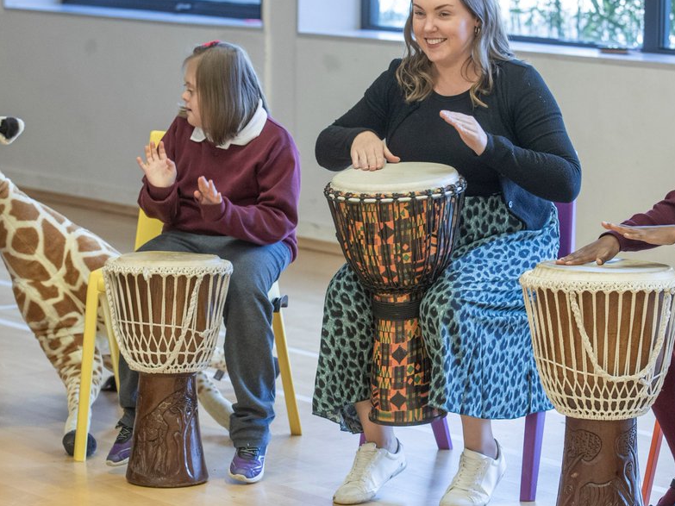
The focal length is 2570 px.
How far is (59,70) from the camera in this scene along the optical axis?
44.9 feet

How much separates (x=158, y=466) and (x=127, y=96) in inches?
284

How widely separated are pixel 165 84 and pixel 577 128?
10.7 feet

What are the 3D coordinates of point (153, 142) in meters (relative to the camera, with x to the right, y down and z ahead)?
(-0.47, -0.28, 6.57)

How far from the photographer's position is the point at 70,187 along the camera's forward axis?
13767mm

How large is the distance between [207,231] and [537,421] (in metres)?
1.05

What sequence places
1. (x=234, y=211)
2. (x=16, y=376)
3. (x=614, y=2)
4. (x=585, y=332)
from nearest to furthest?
1. (x=585, y=332)
2. (x=234, y=211)
3. (x=16, y=376)
4. (x=614, y=2)

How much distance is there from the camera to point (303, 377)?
25.4 feet

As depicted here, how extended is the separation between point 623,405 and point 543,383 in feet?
0.81

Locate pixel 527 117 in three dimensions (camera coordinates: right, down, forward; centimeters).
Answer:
(43, -30, 578)

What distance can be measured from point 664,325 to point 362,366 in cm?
96

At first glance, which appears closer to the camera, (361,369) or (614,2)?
(361,369)

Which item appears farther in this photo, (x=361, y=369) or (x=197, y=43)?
(x=197, y=43)

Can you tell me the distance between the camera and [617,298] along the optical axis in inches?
196

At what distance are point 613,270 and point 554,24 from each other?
229 inches

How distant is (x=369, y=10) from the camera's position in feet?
38.9

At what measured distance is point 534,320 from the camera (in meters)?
5.18

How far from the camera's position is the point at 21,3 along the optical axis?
559 inches

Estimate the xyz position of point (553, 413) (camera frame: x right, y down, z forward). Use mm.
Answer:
(600, 444, 7134)

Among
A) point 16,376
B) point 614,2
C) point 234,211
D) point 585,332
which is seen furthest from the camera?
point 614,2

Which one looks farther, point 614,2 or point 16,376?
point 614,2

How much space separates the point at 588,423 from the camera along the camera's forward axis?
5111 millimetres

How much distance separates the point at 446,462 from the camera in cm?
632
